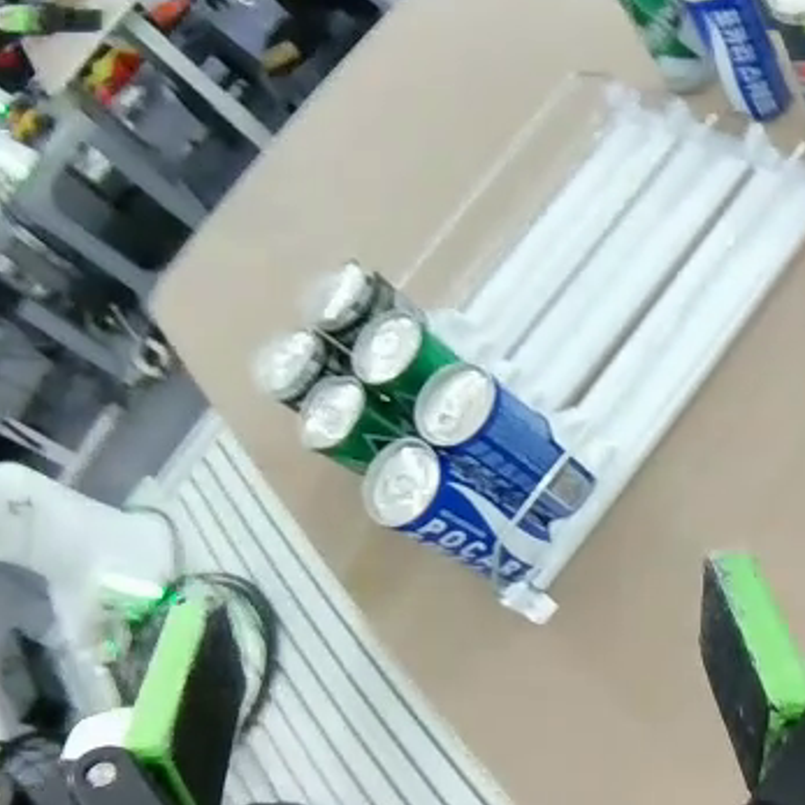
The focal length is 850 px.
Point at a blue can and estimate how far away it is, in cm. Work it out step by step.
Pixel: (499, 448)
Endpoints: (471, 487), (532, 408)
Size in the image = sqrt((532 - 471)^2 + (487 - 408)^2) = 100 px
True size ≈ 5.8 cm
Depth = focal length * true size / size in the image = 850 * 5.8 / 100 = 49.3 cm
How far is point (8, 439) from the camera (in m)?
2.50
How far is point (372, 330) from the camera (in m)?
0.54
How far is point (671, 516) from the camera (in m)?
0.53
